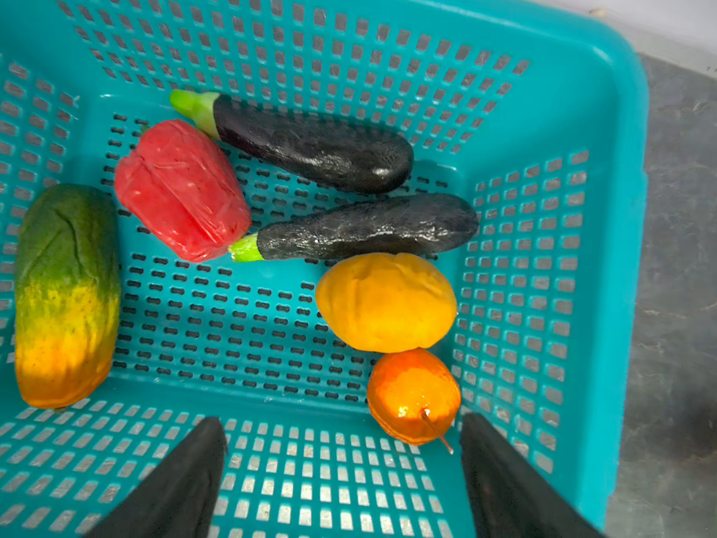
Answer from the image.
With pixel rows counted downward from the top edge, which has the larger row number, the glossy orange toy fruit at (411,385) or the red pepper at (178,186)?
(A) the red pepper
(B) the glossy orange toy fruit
B
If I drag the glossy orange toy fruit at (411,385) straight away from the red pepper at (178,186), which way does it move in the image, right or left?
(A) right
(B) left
A
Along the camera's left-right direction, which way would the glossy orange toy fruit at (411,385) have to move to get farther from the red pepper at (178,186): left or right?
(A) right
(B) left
A
